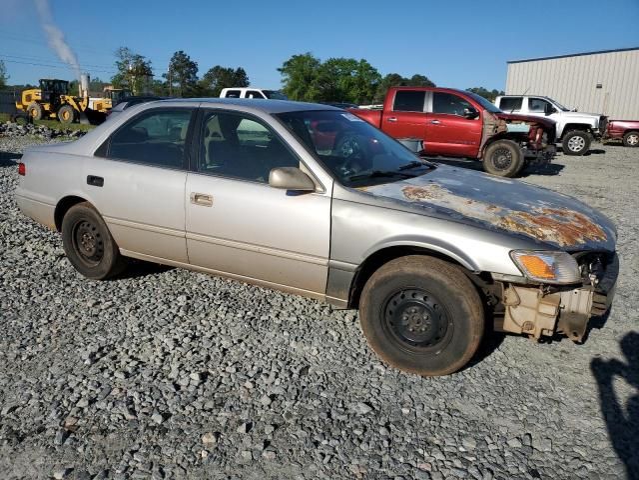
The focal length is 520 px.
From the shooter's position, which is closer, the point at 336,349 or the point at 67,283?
the point at 336,349

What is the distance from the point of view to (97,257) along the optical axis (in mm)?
4551

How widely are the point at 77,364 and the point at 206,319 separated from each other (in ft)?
3.13

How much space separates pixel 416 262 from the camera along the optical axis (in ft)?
10.2

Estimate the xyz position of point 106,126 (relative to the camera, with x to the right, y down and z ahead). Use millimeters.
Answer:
(-1823, -969, 4441)

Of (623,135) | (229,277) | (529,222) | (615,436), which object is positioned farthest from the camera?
(623,135)

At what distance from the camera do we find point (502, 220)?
10.2ft

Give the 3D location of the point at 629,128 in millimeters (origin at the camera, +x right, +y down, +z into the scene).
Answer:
(13200, -4740, 22109)

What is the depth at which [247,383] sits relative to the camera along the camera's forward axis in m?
3.09

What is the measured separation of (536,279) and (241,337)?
1.97m

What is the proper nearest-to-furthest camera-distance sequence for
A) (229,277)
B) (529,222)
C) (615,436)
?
(615,436)
(529,222)
(229,277)

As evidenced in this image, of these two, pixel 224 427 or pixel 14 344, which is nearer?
pixel 224 427

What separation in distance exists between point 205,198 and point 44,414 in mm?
1714

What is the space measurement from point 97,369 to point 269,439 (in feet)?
4.25

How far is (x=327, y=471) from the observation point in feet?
7.86

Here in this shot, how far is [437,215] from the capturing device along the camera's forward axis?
10.1 ft

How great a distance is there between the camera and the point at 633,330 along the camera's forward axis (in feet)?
12.5

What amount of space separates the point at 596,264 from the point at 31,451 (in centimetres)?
331

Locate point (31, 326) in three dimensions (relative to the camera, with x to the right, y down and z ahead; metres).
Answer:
(-2.09, 0.63, 3.77)

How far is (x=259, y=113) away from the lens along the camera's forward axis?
3809 mm

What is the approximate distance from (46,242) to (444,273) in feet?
15.2

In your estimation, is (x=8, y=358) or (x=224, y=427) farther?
(x=8, y=358)

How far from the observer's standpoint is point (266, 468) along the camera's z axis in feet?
7.89
